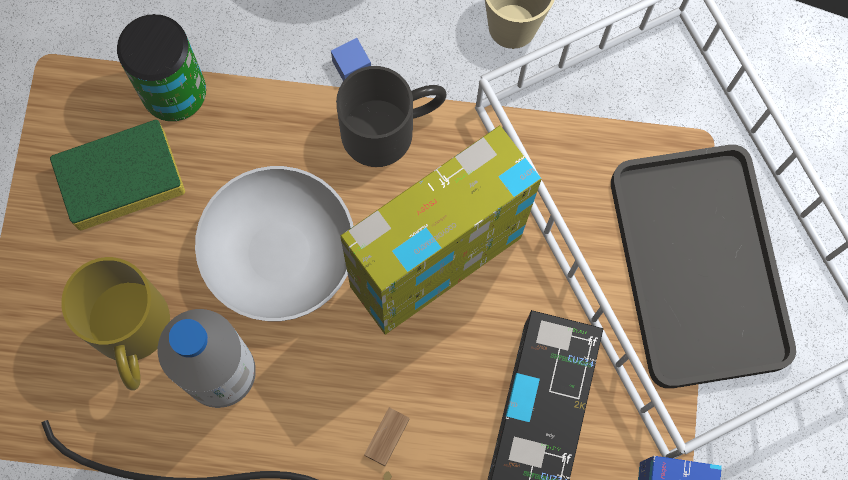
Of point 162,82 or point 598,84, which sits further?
point 598,84

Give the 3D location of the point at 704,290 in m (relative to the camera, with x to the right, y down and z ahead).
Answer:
(0.274, 0.049, 1.288)

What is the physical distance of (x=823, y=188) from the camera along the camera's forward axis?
1.232m

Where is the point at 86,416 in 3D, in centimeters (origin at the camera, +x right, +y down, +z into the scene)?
(-32.1, 16.8, 125.3)

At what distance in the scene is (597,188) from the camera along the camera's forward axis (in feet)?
4.316

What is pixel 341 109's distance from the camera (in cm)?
127.2

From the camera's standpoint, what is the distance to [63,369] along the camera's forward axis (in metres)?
1.264

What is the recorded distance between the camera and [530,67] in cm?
134.6

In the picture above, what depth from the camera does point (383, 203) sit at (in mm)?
1309

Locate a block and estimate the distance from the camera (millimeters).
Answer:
(349, 58), 1314 millimeters

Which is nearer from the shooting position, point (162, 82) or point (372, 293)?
point (372, 293)

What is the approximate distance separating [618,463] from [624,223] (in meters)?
0.231

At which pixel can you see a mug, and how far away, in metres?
(380, 113), 1.327 metres

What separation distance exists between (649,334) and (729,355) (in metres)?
0.084

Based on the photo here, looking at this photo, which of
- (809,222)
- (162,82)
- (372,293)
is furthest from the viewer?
(809,222)

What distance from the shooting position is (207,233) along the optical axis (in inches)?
49.99

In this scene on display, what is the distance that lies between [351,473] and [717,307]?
1.277 feet

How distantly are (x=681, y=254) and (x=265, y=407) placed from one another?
0.432 meters

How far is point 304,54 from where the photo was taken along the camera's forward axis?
4.416ft
